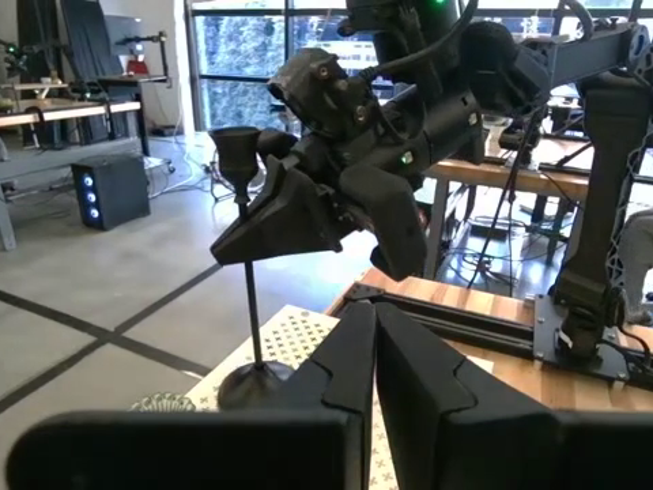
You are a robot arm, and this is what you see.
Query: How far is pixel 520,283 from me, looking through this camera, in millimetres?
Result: About 2486 millimetres
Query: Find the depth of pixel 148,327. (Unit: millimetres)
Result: About 2205 millimetres
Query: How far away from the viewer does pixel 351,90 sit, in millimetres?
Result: About 260 millimetres
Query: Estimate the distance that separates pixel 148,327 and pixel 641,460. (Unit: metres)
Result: About 2.386 metres
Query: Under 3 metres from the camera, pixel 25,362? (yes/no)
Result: Yes
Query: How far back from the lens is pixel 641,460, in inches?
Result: About 1.4 inches
